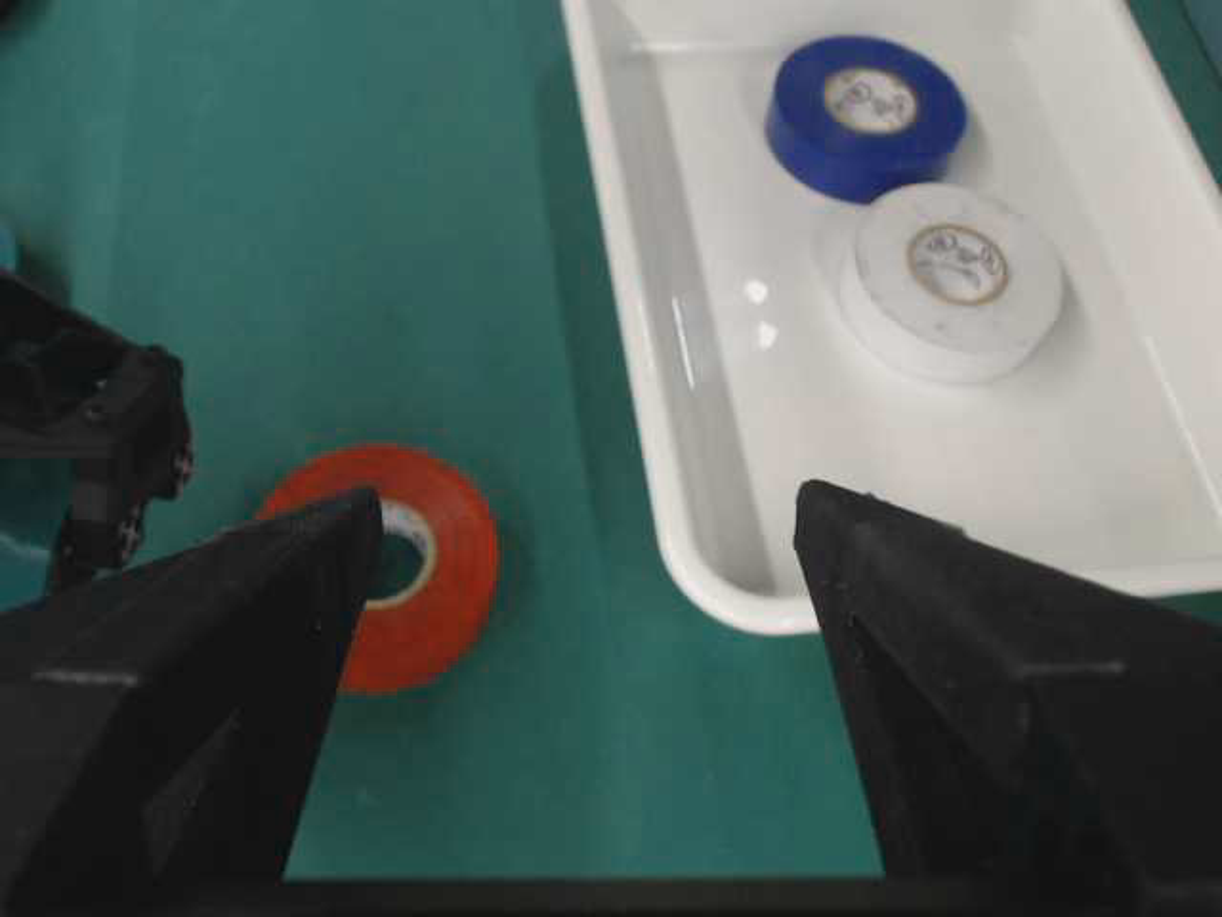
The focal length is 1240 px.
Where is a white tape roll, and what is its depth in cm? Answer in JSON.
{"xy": [951, 285], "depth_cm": 43.7}
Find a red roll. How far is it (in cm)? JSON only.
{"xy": [413, 635], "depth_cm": 35.8}
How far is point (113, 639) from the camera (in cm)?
9.8
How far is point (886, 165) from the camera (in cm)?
46.3
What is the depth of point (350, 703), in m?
0.36
